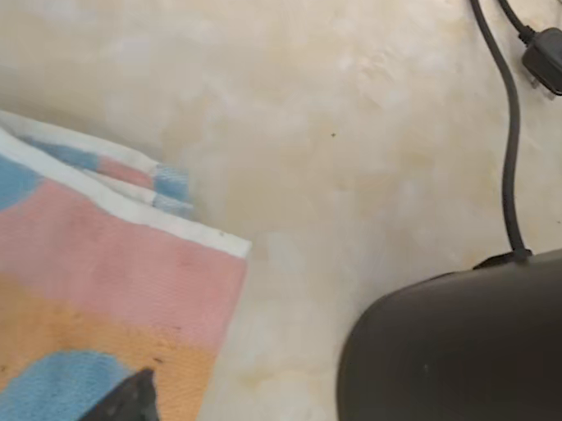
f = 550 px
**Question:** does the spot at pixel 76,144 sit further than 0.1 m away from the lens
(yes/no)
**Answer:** yes

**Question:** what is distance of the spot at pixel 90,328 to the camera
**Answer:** approximately 0.206 m

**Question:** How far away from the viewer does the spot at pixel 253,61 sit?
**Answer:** approximately 0.288 m

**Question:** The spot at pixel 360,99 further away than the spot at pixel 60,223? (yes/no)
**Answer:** yes

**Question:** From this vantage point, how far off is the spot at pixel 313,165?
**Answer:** approximately 0.289 m

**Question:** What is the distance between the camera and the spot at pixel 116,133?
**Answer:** approximately 0.257 m

